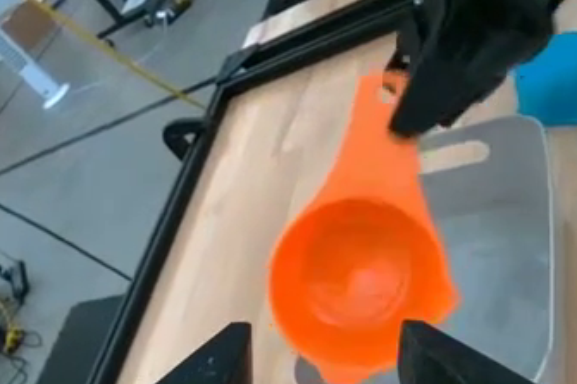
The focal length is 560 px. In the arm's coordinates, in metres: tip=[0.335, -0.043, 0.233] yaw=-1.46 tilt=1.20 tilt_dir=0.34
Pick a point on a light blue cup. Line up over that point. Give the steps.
Light blue cup: at (567, 78)
Spot straight below the gripper: below the image
Offset right in the image ≈ 0.119 m
Offset up in the image ≈ 0.308 m
Image right, in the arm's axes = (cos(yaw), sin(yaw)) = (cos(-1.46), sin(-1.46)) = (0.111, -0.994)
Image up, in the arm's axes = (-sin(yaw), cos(yaw)) = (0.994, 0.111)
Move = offset right × image right + offset up × image up = 0.119 × (0.111, -0.994) + 0.308 × (0.994, 0.111) = (0.319, -0.084) m
Goal = tip + move = (0.335, -0.043) + (0.319, -0.084) = (0.654, -0.127) m
Distance to move = √(0.319² + (-0.084)²) = 0.330 m
Lined up already (within 0.02 m)? 0.330 ≥ 0.02, so no
